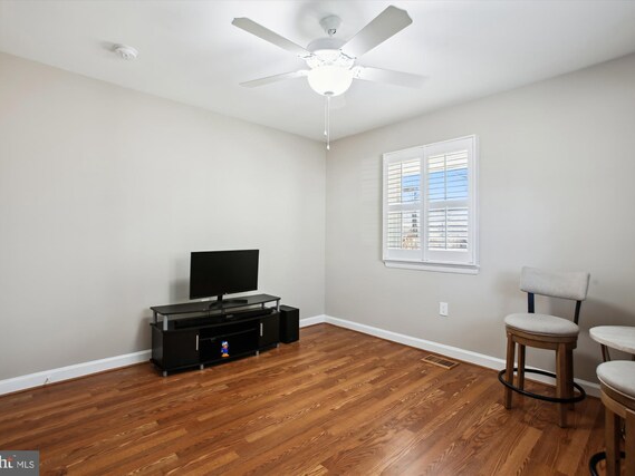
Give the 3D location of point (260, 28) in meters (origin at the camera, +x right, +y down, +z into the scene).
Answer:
(-0.28, -1.04, 1.65)

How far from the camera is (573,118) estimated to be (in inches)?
104

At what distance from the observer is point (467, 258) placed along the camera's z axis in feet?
10.6

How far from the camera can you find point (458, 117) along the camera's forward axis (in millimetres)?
3327

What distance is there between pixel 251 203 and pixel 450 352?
2.71 metres

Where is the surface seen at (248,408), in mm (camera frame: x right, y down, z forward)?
(-484, 1193, 2337)

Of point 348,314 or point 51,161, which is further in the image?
point 348,314

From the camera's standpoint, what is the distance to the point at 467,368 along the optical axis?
309 centimetres

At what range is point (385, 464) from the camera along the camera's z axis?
70.1 inches

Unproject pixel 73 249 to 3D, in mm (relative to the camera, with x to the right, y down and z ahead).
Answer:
(-2035, 92, 2789)

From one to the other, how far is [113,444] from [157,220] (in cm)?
194

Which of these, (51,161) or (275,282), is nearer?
(51,161)

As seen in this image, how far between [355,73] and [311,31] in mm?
426

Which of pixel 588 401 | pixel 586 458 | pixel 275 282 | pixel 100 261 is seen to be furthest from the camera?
pixel 275 282

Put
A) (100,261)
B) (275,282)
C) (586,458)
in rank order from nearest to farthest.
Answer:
(586,458) → (100,261) → (275,282)

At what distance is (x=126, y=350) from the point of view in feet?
10.1

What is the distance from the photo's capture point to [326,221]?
4.75m

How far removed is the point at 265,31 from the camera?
168cm

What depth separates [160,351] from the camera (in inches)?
116

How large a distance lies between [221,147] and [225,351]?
2162 mm

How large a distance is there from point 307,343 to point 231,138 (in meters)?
2.48

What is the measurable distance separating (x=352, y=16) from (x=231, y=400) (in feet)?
8.90

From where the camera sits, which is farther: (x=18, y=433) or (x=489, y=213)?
(x=489, y=213)
